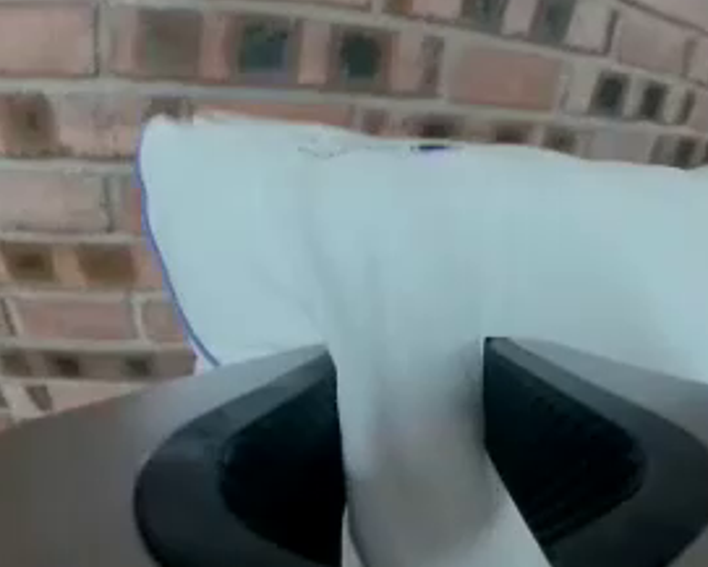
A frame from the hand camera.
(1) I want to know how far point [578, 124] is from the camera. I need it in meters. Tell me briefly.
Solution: In camera coordinates, point [578, 124] has a depth of 0.316 m.
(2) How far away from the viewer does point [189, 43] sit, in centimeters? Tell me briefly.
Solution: The distance from the camera to point [189, 43] is 21.2 cm.
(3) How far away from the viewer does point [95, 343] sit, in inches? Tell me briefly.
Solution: Point [95, 343] is at a depth of 14.0 in.
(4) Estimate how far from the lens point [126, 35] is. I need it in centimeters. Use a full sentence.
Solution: From where the picture was taken, point [126, 35] is about 20.1 cm away.
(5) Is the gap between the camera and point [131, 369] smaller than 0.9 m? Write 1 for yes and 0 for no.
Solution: 1
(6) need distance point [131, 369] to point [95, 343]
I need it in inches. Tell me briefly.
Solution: Point [131, 369] and point [95, 343] sit about 1.8 in from each other.
